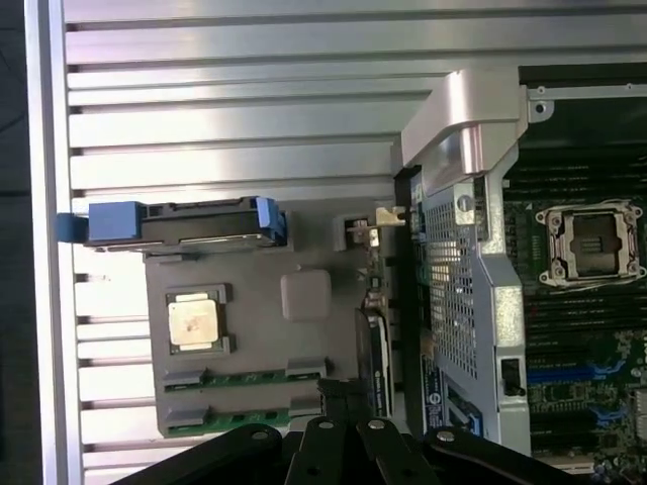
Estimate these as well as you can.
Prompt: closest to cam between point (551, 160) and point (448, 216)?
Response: point (448, 216)

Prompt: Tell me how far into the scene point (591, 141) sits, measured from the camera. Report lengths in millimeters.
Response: 346

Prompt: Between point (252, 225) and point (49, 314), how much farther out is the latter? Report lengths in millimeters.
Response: 148

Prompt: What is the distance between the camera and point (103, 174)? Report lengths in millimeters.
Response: 374

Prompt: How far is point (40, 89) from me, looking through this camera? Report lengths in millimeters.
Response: 372

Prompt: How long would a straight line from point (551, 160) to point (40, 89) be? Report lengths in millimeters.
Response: 483

